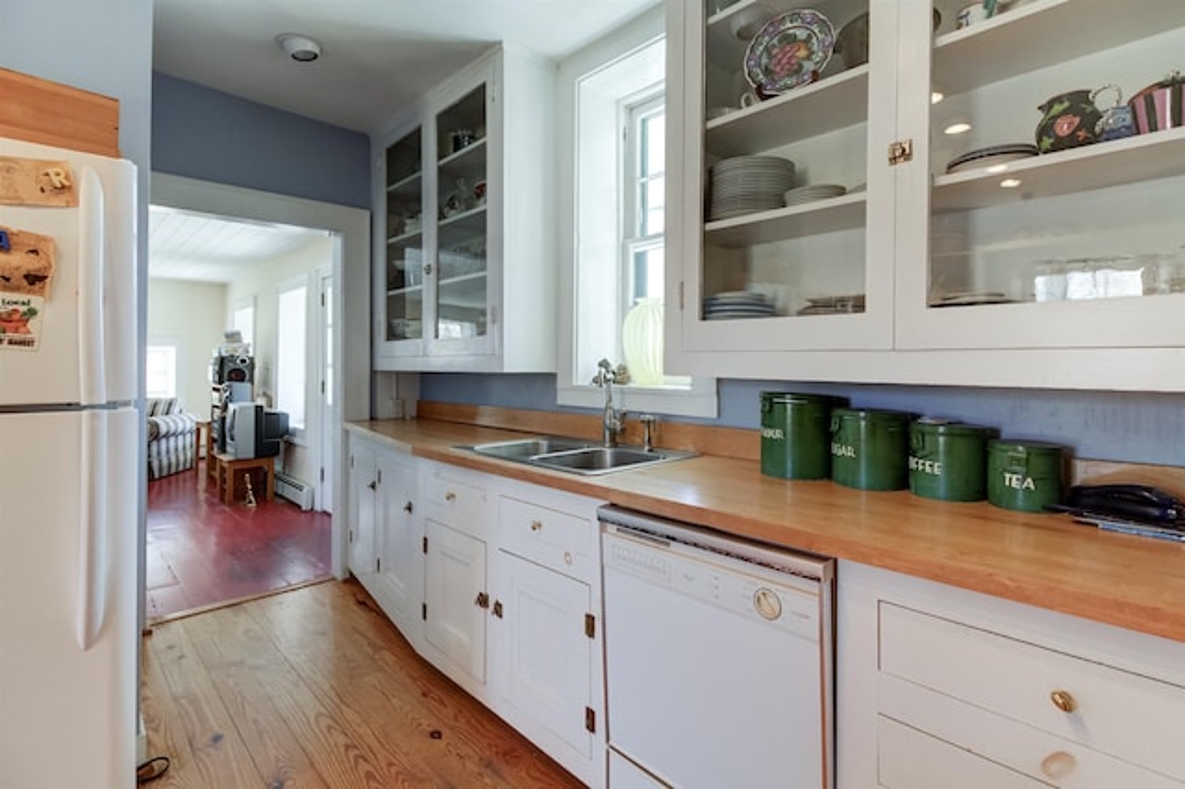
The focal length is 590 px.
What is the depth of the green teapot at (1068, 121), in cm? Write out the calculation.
Edges: (1038, 121), (1099, 121)
Real span: about 11.7 cm
Span in the image = 1099 - 1038 = 61 px
Distance = focal length * real span / span in the image = 590 * 11.7 / 61 = 113.2 cm
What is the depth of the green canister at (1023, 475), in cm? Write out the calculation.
Edges: (986, 475), (1069, 475)
Real span: about 16.8 cm
Span in the image = 1069 - 986 = 83 px
Distance = focal length * real span / span in the image = 590 * 16.8 / 83 = 119.4 cm
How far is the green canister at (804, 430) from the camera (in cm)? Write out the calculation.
Edges: (760, 405), (849, 405)
Real span: about 23.1 cm
Span in the image = 849 - 760 = 89 px
Distance = focal length * real span / span in the image = 590 * 23.1 / 89 = 153.1 cm
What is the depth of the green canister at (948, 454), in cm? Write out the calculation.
Edges: (908, 435), (998, 435)
Real span: about 19.4 cm
Span in the image = 998 - 908 = 90 px
Distance = focal length * real span / span in the image = 590 * 19.4 / 90 = 127.2 cm
